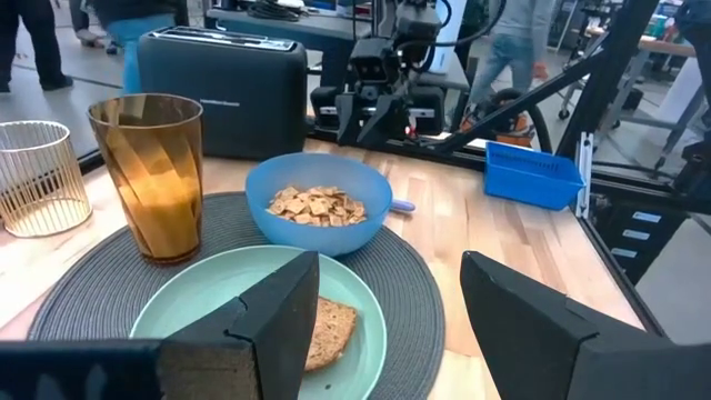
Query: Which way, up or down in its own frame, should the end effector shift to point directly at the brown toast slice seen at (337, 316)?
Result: down
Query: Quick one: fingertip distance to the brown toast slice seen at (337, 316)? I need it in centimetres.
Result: 22.7 centimetres
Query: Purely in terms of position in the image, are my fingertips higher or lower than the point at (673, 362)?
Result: higher
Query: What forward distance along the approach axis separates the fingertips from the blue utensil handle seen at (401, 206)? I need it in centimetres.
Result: 39.4 centimetres
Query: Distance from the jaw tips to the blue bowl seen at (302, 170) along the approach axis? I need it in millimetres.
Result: 385 millimetres
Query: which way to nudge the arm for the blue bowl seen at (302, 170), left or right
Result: left
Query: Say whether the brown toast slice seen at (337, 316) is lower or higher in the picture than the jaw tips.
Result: lower
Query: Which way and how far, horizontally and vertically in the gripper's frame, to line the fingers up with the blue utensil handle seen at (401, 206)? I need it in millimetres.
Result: 51 millimetres to the right / 126 millimetres down
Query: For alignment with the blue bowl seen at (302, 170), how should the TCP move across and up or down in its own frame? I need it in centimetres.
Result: 8.8 centimetres to the left / 7.0 centimetres down
